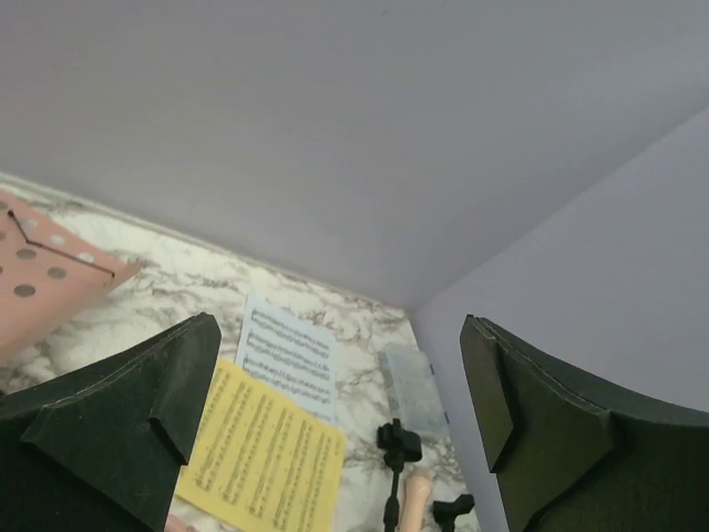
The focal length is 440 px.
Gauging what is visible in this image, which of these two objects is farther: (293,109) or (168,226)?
(168,226)

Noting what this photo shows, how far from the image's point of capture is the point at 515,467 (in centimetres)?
10.0

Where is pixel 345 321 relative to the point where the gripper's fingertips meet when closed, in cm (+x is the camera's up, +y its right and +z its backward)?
(-9.3, -2.3, -82.1)

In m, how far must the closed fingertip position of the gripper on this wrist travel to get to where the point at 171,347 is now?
0.06

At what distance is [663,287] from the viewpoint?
0.80 meters

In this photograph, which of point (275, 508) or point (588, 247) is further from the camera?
point (588, 247)

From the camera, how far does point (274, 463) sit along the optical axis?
0.64 meters

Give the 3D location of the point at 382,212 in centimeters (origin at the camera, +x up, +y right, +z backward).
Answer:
(11.8, 4.9, -86.9)

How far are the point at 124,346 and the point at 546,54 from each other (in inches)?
29.90

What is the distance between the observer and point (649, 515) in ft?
0.19

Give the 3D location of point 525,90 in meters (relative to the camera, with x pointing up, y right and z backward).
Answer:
(0.300, 0.278, -0.715)

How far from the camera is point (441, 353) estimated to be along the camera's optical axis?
111.5cm

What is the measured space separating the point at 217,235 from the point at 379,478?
53.4 centimetres

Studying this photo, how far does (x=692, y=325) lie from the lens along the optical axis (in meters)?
0.75

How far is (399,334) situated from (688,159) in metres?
0.70

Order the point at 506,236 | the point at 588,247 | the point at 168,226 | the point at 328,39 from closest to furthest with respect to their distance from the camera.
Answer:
the point at 328,39, the point at 168,226, the point at 588,247, the point at 506,236

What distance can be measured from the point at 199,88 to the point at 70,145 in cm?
20.8

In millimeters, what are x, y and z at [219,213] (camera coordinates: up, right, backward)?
(104, -247, -774)

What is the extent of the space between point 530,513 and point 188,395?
0.299 feet

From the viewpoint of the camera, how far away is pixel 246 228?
32.31 inches

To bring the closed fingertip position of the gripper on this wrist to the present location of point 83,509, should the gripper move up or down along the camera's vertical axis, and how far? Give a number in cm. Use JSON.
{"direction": "down", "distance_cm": 2.4}

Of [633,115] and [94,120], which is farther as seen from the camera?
[633,115]

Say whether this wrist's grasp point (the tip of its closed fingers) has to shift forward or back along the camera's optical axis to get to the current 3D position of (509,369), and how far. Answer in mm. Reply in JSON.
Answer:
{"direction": "back", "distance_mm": 46}

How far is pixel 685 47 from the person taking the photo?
717 mm

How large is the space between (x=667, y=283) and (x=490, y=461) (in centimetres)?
86.2

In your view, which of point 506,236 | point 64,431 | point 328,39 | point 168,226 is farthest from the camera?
point 506,236

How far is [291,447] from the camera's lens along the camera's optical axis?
678 mm
